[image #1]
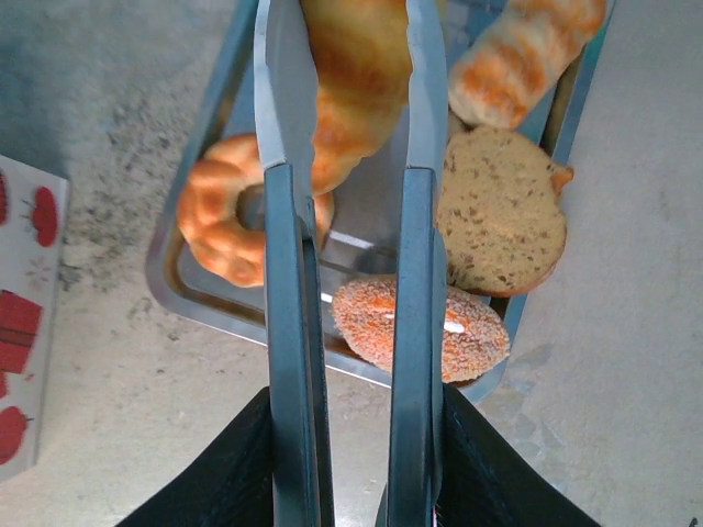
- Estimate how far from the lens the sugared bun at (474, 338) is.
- 9.8 in.
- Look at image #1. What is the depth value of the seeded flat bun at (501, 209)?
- 11.0 in.
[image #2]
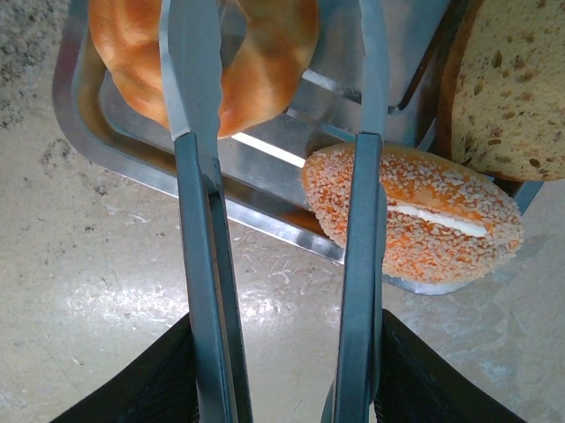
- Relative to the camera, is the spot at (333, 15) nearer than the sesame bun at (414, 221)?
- No.
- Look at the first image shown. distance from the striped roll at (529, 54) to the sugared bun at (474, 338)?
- 7.0 in.
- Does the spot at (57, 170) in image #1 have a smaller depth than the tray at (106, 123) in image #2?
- No.
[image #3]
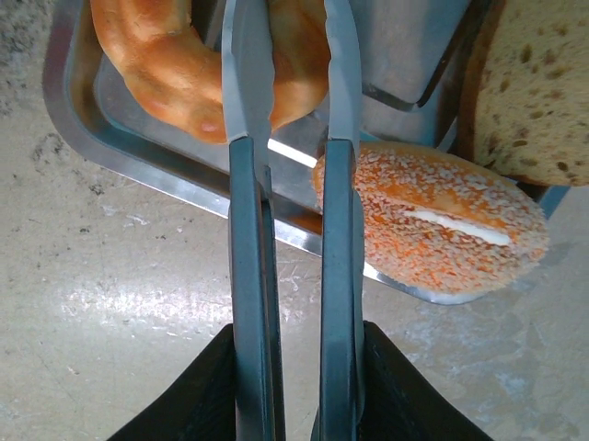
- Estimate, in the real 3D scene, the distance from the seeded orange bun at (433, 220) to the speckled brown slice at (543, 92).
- 3.1 in.
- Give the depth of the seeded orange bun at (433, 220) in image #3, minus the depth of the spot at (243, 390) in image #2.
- 2.1 in.
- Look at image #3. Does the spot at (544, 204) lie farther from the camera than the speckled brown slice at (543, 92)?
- Yes.
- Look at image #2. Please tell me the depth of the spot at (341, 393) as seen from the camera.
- 2.9 in.
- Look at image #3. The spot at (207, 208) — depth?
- 7.4 in.
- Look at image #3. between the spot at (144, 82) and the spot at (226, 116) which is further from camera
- The spot at (144, 82).
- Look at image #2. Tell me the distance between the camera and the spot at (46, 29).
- 7.1 in.
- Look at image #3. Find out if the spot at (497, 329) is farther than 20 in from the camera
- No.
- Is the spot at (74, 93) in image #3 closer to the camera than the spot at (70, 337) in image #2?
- Yes.
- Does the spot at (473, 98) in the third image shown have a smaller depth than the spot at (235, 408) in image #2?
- No.
